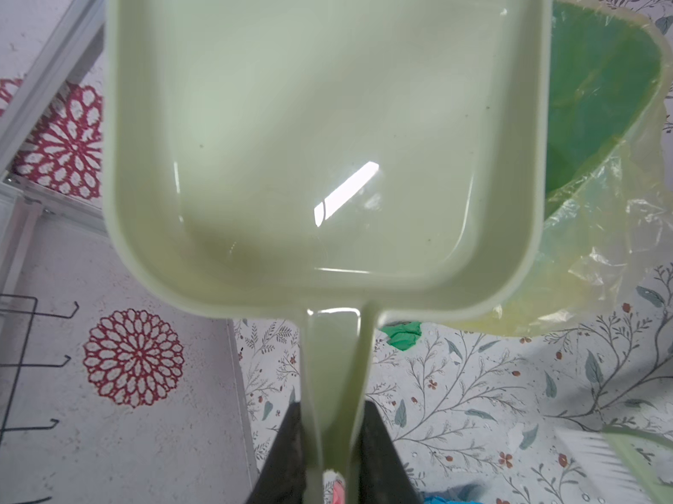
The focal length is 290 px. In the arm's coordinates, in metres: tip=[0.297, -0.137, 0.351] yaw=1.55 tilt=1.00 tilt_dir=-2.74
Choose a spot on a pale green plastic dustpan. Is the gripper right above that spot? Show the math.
Pale green plastic dustpan: at (325, 139)
Spot straight below the gripper: (473, 395)
Offset right in the picture ≈ 0.019 m, ignoring height (the point only appears left of the landing spot because of the viewpoint)
Offset up in the picture ≈ 0.078 m
Picture right, in the arm's axes = (cos(yaw), sin(yaw)) = (cos(1.55), sin(1.55)) = (0.021, 1.000)
Picture up, in the arm's axes = (-sin(yaw), cos(yaw)) = (-1.000, 0.021)
Move = offset right × picture right + offset up × picture up = 0.019 × (0.021, 1.000) + 0.078 × (-1.000, 0.021) = (-0.078, 0.021) m
Target = tip + move = (0.297, -0.137) + (-0.078, 0.021) = (0.219, -0.116) m
Length of the move = √((-0.078)² + 0.021²) = 0.081 m
Lined up (within 0.02 m)? 0.081 ≥ 0.02, so no
